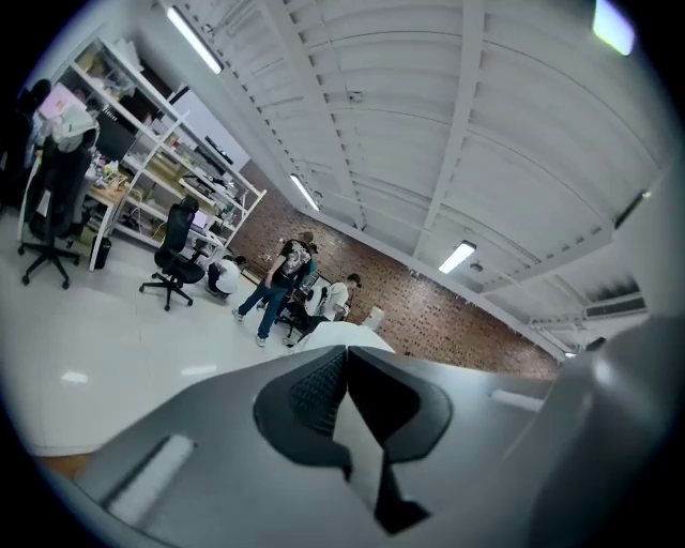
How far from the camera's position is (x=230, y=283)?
5.844 ft

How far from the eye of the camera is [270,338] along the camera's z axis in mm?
1816

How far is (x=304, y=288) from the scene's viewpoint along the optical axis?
2.766m

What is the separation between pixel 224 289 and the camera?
1.742 metres

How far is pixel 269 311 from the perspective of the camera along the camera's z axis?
172.9cm
